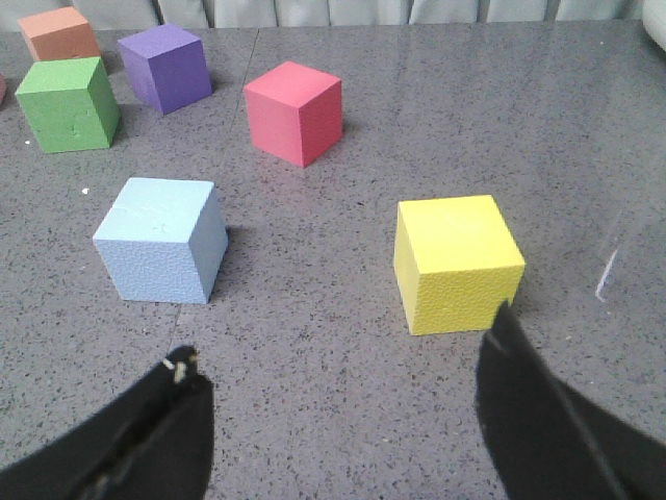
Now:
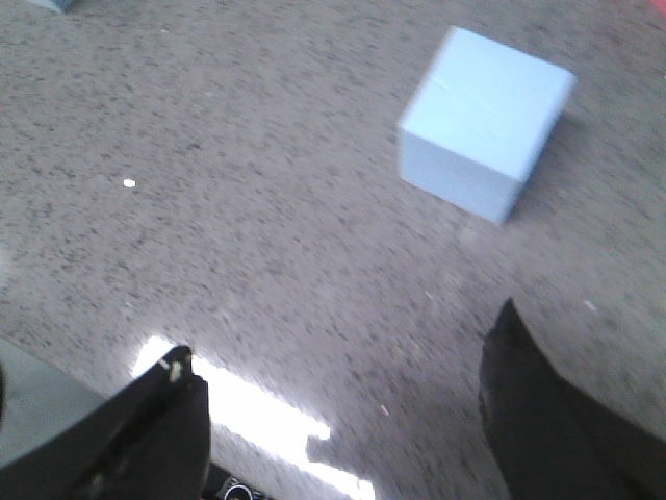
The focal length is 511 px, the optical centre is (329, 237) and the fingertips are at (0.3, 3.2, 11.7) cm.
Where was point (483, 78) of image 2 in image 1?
[152, 198]
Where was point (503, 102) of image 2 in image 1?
[169, 207]
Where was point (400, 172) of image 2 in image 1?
[119, 296]
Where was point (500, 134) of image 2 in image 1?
[170, 224]
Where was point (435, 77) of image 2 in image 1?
[115, 205]
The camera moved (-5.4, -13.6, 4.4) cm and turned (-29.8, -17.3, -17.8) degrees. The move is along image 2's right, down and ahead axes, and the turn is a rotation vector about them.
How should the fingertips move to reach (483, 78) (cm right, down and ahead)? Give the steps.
In image 1: (152, 198)
Lens distortion: small
Corrected for the turn = (152, 198) rotated by (29.8, 17.3, 17.8) degrees = (364, -136)
Parallax in y = -136 − 78 = -214 px
Pixels from centre = -136 − 237 = -373 px
Depth = (focal length × move down − pixels from centre × move ahead) ÷ parallax = (511 × (-13.6) − (-373) × 4.4) ÷ (-214) = (-6949.6 − (-1641.2)) ÷ (-214) = -5308.4 ÷ (-214) = 24.8 cm
Right of the camera = (x − centre x) × depth ÷ focal length = (483 − 329) × 24.8 ÷ 511 = 7.5 cm
Down from the camera = (y − centre y) × depth ÷ focal length = (78 − 237) × 24.8 ÷ 511 = -7.7 cm
From the fingertips = (right, down, depth) − fingertips = (7.5, -7.7, 24.8) − (0.3, 3.2, 11.7) = (7.2, -10.9, 13.1) cm
Is that point where the fingertips would close? no
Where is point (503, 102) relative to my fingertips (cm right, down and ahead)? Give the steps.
In image 1: (169, 207)
Lens distortion: small
Corrected for the turn = (169, 207) rotated by (29.8, 17.3, 17.8) degrees = (379, -119)
Parallax in y = -119 − 102 = -221 px
Pixels from centre = -119 − 237 = -356 px
Depth = (focal length × move down − pixels from centre × move ahead) ÷ parallax = (511 × (-13.6) − (-356) × 4.4) ÷ (-221) = (-6949.6 − (-1566.4)) ÷ (-221) = -5383.2 ÷ (-221) = 24.4 cm
Right of the camera = (x − centre x) × depth ÷ focal length = (503 − 329) × 24.4 ÷ 511 = 8.3 cm
Down from the camera = (y − centre y) × depth ÷ focal length = (102 − 237) × 24.4 ÷ 511 = -6.4 cm
From the fingertips = (right, down, depth) − fingertips = (8.3, -6.4, 24.4) − (0.3, 3.2, 11.7) = (8.0, -9.6, 12.7) cm
Is that point where the fingertips would close? no
